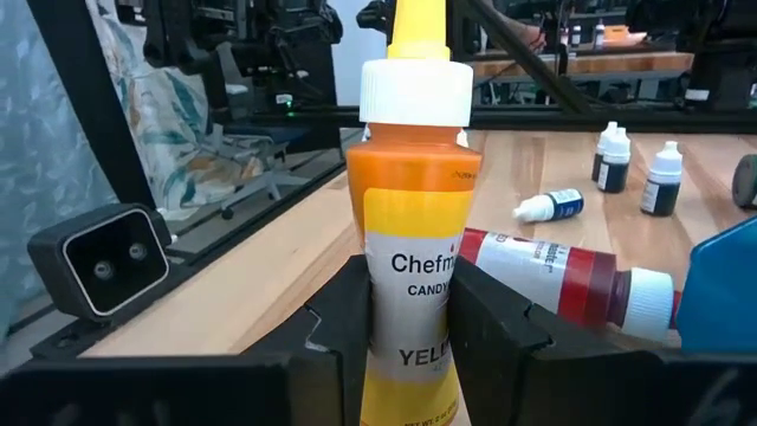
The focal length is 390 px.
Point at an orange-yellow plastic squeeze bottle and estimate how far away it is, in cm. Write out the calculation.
Pixel: (412, 237)
Endpoints: (353, 213), (468, 213)
Size in pixels = 468 - 353 = 115 px
Physical size: about 2.8 cm
Depth = focal length * physical size / size in pixels = 390 * 2.8 / 115 = 9.5 cm
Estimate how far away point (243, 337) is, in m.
0.179
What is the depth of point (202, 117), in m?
2.518
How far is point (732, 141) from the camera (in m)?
0.385
